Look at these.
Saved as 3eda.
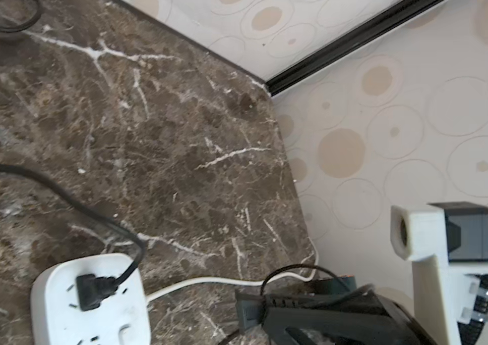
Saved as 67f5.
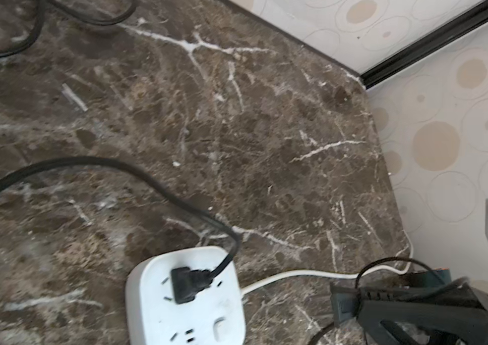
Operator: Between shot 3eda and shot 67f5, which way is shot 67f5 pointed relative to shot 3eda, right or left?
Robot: left
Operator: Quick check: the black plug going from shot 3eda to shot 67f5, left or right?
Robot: right
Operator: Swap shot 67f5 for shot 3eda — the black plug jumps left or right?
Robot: left
